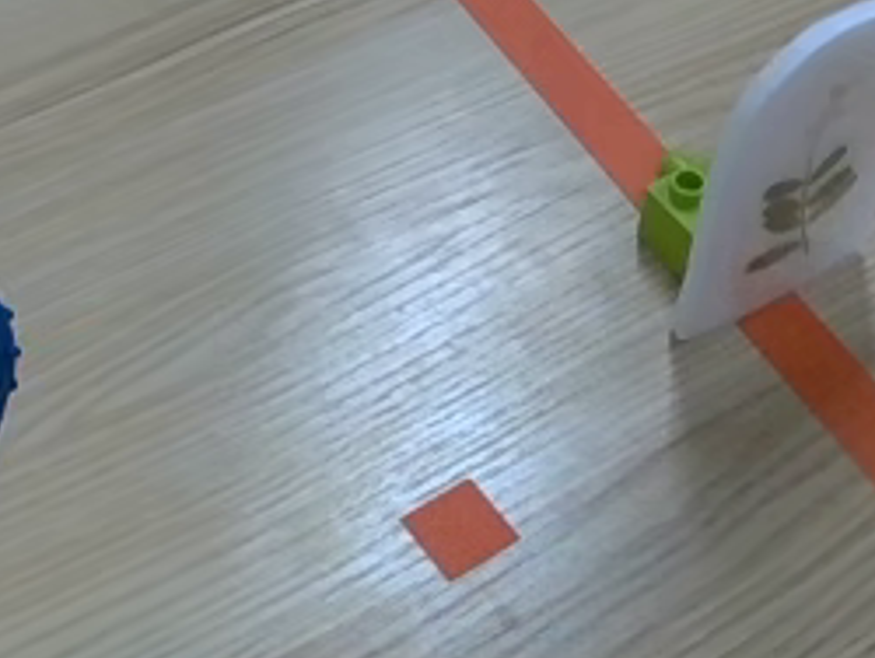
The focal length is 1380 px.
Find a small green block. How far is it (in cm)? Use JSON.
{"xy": [673, 190], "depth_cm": 36.5}
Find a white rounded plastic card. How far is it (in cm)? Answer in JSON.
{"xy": [813, 134], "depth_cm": 31.0}
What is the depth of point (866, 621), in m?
0.314
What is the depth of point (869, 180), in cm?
34.3
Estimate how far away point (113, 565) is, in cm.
31.9
